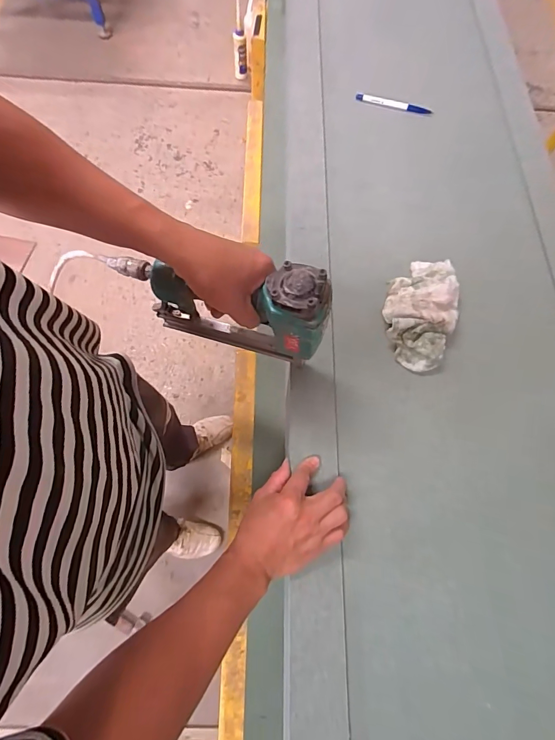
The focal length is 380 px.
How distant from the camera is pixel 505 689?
15.88 inches

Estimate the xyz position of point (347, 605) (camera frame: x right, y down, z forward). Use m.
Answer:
(0.079, 0.264, 0.430)

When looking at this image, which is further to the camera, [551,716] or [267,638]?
[267,638]

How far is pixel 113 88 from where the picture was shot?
1.840 meters

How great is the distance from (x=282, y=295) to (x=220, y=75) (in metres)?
2.074

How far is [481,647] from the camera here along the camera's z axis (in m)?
0.418

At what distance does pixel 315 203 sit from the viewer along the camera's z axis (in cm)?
63.1

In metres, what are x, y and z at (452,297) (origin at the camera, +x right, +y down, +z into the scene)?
(0.252, -0.105, 0.553)

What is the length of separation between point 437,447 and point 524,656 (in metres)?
0.234

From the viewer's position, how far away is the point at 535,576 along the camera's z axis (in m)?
0.442

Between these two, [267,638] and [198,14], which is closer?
[267,638]

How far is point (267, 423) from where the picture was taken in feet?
2.151

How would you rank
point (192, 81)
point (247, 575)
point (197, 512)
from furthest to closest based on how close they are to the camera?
1. point (192, 81)
2. point (197, 512)
3. point (247, 575)

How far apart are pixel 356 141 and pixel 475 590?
72.2 cm

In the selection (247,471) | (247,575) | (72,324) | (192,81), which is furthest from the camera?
(192,81)

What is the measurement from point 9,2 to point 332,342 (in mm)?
2607

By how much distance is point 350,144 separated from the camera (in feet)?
2.273

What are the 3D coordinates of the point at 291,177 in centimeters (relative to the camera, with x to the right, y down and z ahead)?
(2.5, -33.3, 66.4)

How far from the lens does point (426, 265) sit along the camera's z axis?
1.945ft

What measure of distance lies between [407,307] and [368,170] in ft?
0.992

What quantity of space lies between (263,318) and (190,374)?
0.955 meters

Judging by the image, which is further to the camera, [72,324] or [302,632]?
[302,632]

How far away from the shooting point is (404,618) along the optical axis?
1.406 ft
